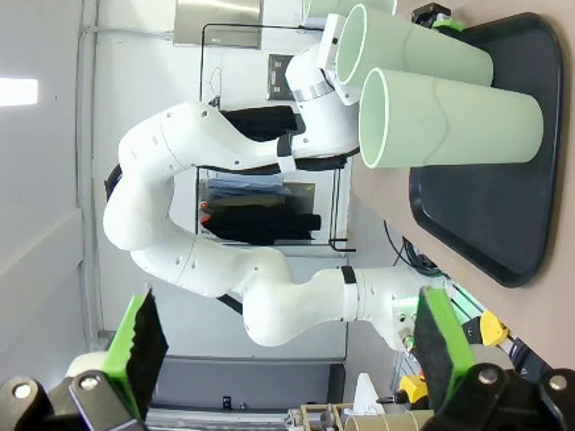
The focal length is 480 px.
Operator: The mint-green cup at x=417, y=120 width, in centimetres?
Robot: 7.2 centimetres
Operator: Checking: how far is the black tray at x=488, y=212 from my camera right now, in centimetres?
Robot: 48.8 centimetres
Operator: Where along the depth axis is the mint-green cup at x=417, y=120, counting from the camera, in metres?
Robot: 0.368 metres
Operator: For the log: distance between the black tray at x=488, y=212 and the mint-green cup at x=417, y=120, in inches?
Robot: 7.4 inches
